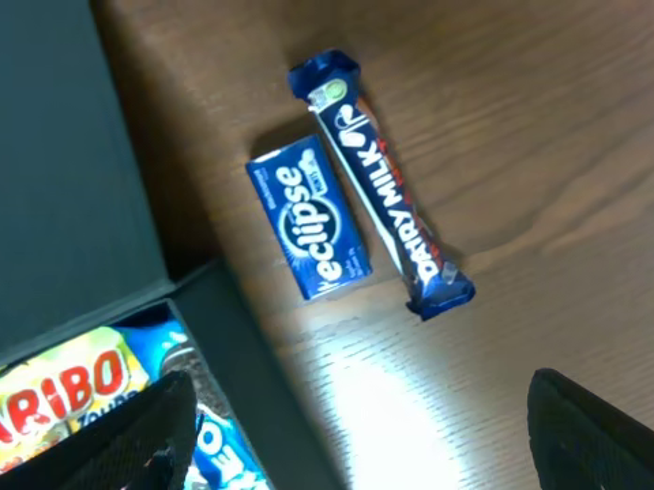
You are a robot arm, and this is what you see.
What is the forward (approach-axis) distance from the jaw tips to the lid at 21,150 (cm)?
11.7
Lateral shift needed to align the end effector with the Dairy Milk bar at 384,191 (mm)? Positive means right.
+13
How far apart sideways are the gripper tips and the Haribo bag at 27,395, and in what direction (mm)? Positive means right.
-176
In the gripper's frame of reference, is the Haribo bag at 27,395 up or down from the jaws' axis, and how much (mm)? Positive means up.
-100
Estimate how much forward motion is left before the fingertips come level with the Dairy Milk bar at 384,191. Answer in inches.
5.3
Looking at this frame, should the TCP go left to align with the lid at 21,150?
yes
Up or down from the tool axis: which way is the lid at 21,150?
up
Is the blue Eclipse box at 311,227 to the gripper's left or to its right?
left
